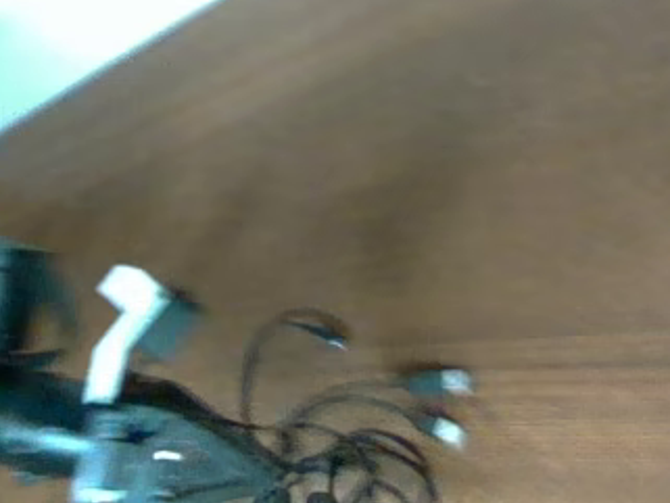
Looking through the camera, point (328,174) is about 21.1 in away.
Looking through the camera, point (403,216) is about 19.1 in away.
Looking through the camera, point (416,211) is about 18.9 in away.
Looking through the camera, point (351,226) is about 20.1 in away.
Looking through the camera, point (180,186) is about 25.6 in away.
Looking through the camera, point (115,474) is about 13.6 in away.
